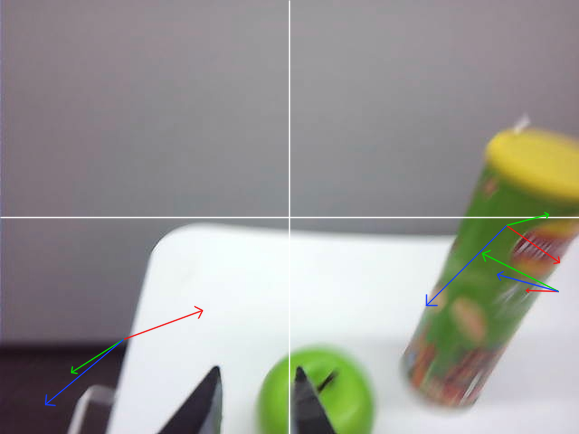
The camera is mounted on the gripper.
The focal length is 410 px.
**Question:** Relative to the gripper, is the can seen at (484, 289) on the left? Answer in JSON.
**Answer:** {"estimate": false}

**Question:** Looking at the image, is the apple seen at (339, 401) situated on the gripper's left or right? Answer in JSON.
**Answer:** {"estimate": "right"}

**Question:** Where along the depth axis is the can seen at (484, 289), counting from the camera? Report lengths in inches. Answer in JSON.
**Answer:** {"estimate_in": 10.4}

